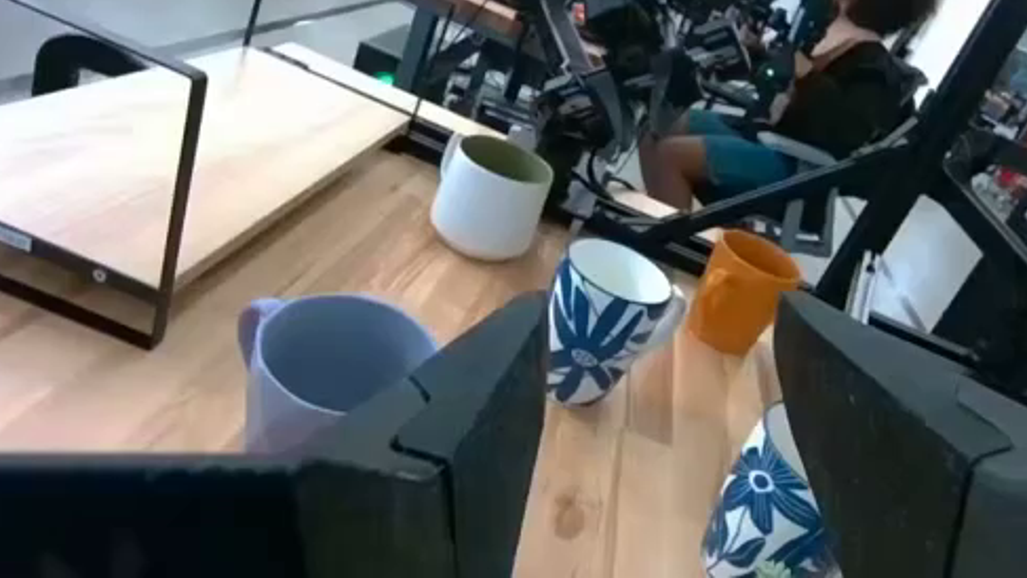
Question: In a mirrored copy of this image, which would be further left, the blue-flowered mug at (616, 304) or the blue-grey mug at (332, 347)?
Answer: The blue-flowered mug

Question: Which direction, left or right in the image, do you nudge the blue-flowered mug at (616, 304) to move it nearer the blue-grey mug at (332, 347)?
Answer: Left

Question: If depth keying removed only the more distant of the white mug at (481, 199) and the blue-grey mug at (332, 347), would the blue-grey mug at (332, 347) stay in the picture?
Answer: Yes

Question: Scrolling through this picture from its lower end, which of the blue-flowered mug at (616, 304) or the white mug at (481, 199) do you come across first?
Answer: The blue-flowered mug

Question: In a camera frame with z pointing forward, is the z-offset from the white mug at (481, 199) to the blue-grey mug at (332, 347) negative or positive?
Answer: Negative

